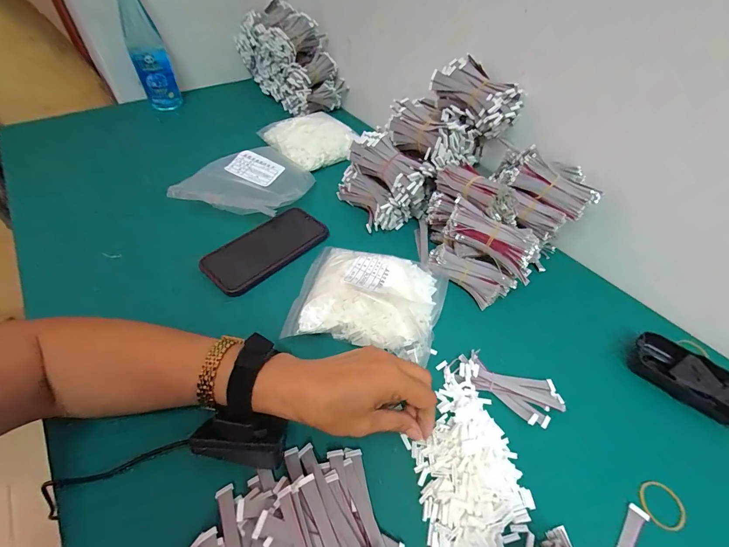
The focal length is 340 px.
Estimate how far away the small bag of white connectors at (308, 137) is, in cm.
61.7
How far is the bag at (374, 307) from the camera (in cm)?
38.0
